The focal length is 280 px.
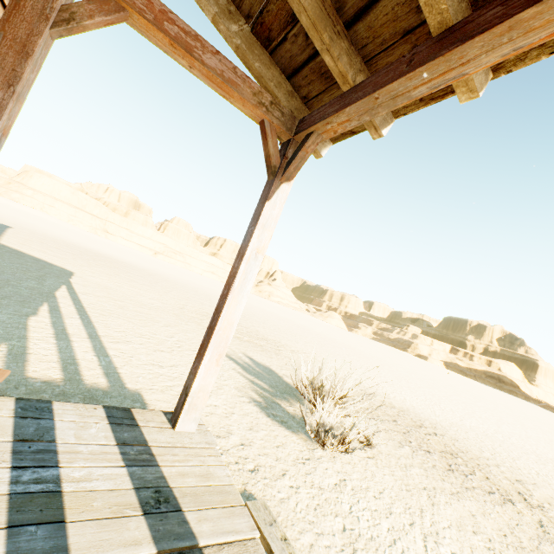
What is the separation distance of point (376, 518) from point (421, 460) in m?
2.59

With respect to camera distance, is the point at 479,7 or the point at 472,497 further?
the point at 472,497

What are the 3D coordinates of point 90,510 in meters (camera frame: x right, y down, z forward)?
(-0.89, 1.12, 1.33)

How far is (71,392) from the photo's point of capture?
2.92 metres

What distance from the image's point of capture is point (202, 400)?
2281 millimetres

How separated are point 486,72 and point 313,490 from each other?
12.0 feet

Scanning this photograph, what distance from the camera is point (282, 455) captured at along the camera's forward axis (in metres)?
3.27

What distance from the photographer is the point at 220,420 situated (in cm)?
353

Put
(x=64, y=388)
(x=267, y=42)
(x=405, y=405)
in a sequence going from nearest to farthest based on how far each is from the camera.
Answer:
(x=267, y=42) → (x=64, y=388) → (x=405, y=405)

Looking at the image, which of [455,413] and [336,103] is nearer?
[336,103]

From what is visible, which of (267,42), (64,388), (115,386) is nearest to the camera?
(267,42)

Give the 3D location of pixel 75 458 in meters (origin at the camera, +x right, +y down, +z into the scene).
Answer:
(-1.15, 1.04, 1.59)

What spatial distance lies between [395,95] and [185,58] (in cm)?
148

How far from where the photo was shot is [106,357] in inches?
161

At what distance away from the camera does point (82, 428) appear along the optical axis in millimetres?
1835

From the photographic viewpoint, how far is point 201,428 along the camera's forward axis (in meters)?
2.38

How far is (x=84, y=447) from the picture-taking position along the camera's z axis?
1690mm

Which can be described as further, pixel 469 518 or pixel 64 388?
pixel 469 518

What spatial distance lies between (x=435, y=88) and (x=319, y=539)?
3278mm

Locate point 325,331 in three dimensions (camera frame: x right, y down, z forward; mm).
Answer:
(6488, 7423, 37406)

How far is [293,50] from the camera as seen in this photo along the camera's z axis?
2.12 meters

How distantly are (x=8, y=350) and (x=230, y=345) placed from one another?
510 cm

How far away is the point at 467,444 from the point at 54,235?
95.6 ft
